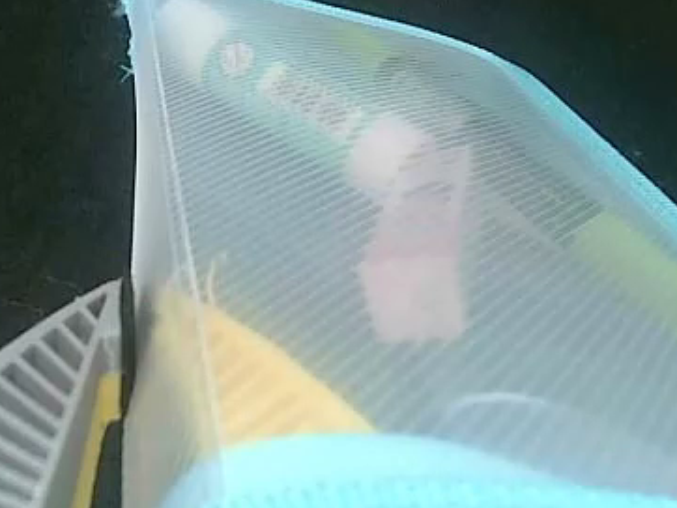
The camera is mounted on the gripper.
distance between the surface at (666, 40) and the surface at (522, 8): 49 millimetres
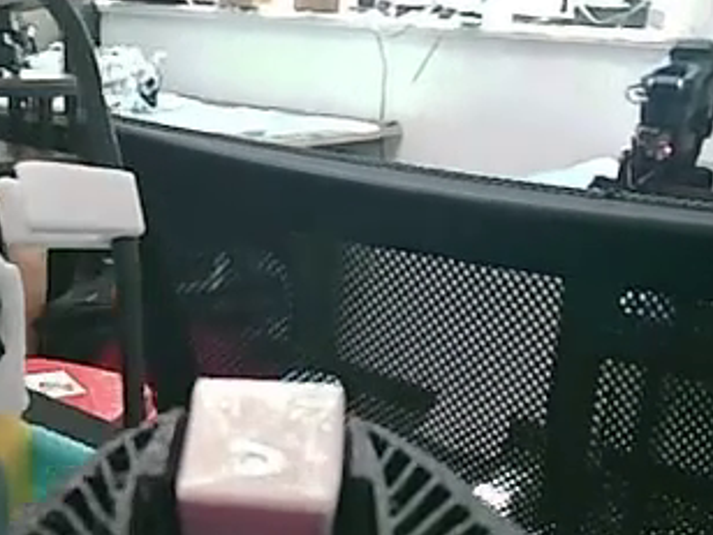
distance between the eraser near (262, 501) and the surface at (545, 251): 341 millimetres
